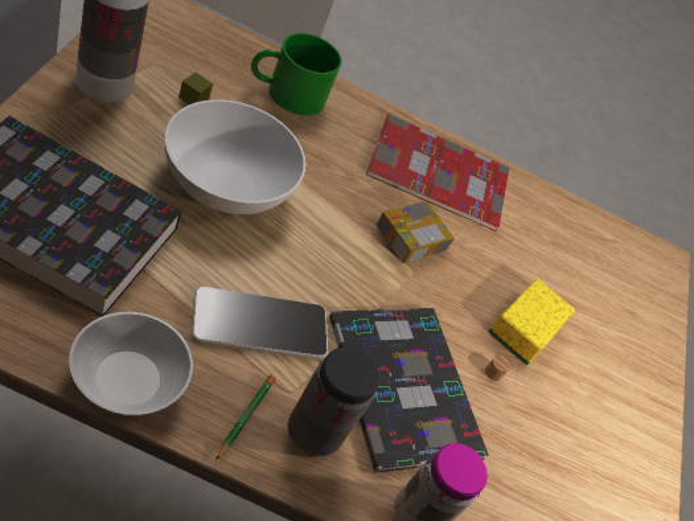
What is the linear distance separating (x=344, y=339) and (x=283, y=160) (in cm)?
27.4

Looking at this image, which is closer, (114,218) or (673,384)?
(114,218)

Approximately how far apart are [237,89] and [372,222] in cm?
29.0

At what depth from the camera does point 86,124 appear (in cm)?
111.3

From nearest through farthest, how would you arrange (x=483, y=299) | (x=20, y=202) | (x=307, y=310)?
1. (x=20, y=202)
2. (x=307, y=310)
3. (x=483, y=299)

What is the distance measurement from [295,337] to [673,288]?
0.642 meters

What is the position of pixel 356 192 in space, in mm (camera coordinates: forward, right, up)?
(1202, 13, 96)

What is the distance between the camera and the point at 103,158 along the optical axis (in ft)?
3.566

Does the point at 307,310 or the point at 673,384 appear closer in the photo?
the point at 307,310

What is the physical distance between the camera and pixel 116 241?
96.8 centimetres

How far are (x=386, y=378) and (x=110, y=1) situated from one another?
558 millimetres

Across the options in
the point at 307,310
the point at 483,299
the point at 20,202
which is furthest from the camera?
the point at 483,299

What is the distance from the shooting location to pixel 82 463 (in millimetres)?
1646

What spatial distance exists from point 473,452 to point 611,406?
1.107ft

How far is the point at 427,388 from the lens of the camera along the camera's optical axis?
1010 millimetres

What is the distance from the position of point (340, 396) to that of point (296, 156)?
0.408 meters

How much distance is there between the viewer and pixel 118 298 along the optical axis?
0.962 meters

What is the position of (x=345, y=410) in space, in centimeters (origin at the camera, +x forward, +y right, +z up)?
(84.0, -0.1, -14.9)

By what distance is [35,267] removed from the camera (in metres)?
0.932

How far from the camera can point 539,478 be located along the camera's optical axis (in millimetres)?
997

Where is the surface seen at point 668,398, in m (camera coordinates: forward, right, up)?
(1.148, 0.439, -0.189)

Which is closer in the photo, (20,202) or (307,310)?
(20,202)

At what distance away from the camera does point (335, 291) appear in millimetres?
1073
